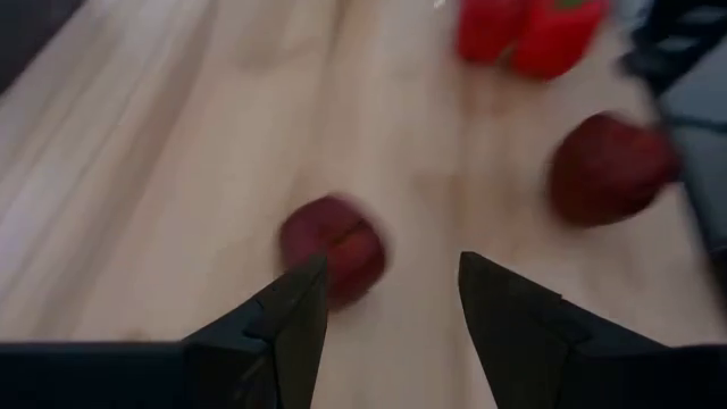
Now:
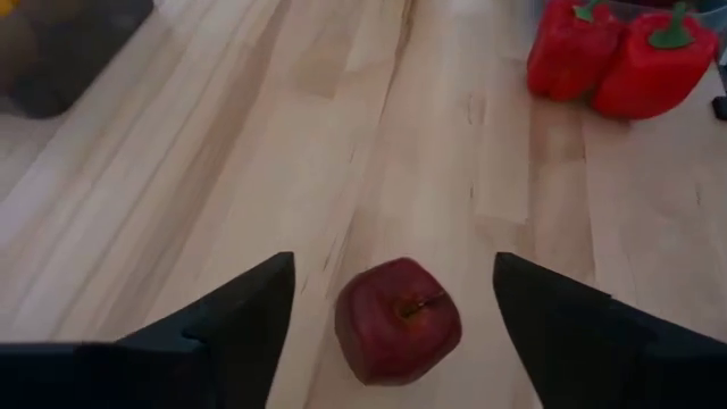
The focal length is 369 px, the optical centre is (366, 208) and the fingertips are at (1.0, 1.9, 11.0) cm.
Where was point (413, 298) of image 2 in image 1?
[338, 228]
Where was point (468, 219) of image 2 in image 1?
[403, 172]
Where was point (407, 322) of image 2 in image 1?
[333, 247]
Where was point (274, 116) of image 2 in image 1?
[215, 94]
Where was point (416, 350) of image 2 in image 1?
[344, 269]
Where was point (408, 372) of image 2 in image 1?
[346, 291]
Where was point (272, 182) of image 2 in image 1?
[215, 152]
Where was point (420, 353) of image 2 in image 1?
[349, 272]
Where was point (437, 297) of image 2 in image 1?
[358, 226]
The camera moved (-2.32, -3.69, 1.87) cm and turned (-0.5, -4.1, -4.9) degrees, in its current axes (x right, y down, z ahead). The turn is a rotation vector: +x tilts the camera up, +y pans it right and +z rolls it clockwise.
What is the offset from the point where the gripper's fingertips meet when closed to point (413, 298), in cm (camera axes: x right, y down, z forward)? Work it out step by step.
In image 1: (338, 228)
Lens distortion: small
Without the rotation = (338, 228) rotated by (0.5, 4.1, 4.9) degrees = (363, 223)
Disparity in y = 223 - 298 = -75 px
Pixels from centre = 223 - 208 = 15 px
Depth = (focal length × move down - pixels from centre × move ahead) / disparity = (369 × (-3.69) - 15 × 1.87) / (-75) = (-1361.61 - 28.05) / (-75) = -1389.66 / (-75) = 18.5 cm
Right of the camera = (x - centre x) × depth / focal length = (413 - 366) × 18.5 / 369 = 2.4 cm
Down from the camera = (y - centre y) × depth / focal length = (298 - 208) × 18.5 / 369 = 4.5 cm
From the fingertips = (right, down, depth) - fingertips = (2.4, 4.5, 18.5) - (1.0, 1.9, 11.0) = (1.4, 2.6, 7.5) cm
Between the fingers? no
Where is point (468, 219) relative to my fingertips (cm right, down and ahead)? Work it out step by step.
In image 1: (403, 172)
Lens distortion: small
Without the rotation = (403, 172) rotated by (0.5, 4.1, 4.9) degrees = (433, 173)
Disparity in y = 173 - 219 = -46 px
Pixels from centre = 173 - 208 = -35 px
Depth = (focal length × move down - pixels from centre × move ahead) / disparity = (369 × (-3.69) - (-35) × 1.87) / (-46) = (-1361.61 - (-65.45)) / (-46) = -1296.16 / (-46) = 28.2 cm
Right of the camera = (x - centre x) × depth / focal length = (468 - 366) × 28.2 / 369 = 7.8 cm
Down from the camera = (y - centre y) × depth / focal length = (219 - 208) × 28.2 / 369 = 0.8 cm
From the fingertips = (right, down, depth) - fingertips = (7.8, 0.8, 28.2) - (1.0, 1.9, 11.0) = (6.8, -1.1, 17.2) cm
Between the fingers? no
